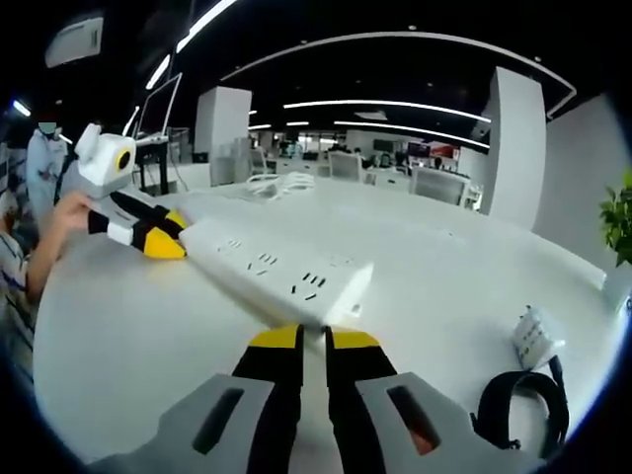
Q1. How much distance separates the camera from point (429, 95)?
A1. 2.872 m from the camera.

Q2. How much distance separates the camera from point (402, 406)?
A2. 0.044 m from the camera.

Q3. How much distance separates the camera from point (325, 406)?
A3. 0.087 m from the camera.

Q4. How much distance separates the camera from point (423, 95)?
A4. 2.970 m from the camera.

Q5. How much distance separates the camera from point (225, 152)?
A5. 4.079 m from the camera.

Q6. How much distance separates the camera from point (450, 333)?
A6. 0.141 m from the camera.

